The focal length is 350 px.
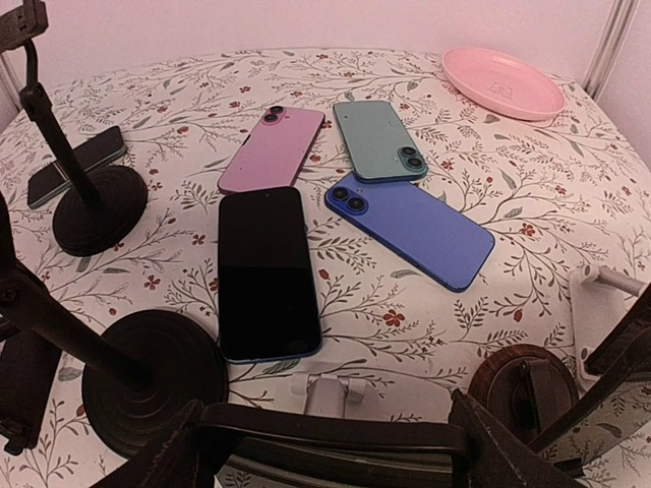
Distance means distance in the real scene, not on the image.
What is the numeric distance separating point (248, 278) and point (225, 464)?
174 mm

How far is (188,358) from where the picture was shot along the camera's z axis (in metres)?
0.210

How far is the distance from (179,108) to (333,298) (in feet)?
1.101

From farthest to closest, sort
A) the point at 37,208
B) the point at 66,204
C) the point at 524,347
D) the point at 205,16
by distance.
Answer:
the point at 205,16 > the point at 37,208 > the point at 66,204 > the point at 524,347

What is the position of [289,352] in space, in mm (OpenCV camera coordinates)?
(-25, 73, 221)

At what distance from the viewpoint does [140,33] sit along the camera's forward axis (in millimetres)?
465

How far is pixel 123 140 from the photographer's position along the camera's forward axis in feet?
1.227

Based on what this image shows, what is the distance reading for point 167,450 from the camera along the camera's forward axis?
0.065 meters

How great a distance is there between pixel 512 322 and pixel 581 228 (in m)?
0.152

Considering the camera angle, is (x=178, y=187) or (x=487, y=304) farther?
(x=178, y=187)

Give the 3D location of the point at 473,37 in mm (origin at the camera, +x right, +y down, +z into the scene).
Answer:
(248, -346, 480)

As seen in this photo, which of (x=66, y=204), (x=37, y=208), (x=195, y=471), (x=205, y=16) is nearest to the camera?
(x=195, y=471)

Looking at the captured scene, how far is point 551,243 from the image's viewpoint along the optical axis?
0.280m

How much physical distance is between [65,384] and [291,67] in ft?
1.571

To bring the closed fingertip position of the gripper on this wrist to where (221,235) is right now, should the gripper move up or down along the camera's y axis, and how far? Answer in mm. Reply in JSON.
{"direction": "up", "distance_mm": 58}

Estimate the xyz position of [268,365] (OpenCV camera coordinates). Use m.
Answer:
(-0.039, 0.083, 0.221)

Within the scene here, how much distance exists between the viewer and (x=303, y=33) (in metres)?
0.494

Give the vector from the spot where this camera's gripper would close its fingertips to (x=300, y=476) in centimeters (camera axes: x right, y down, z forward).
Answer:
(-0.8, 1.0, -1.6)

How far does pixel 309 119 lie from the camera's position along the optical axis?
0.372 meters

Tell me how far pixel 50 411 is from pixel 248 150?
0.993 feet

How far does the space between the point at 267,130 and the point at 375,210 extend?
0.515 feet

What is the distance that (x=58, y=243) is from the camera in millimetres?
272

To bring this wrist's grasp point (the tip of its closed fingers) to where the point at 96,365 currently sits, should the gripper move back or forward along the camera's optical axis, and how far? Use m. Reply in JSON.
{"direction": "forward", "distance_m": 0.053}

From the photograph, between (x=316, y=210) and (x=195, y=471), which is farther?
(x=316, y=210)

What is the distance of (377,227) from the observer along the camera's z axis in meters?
0.282

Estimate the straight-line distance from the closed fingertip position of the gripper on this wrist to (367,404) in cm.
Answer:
12.6

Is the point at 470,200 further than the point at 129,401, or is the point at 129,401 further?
the point at 470,200
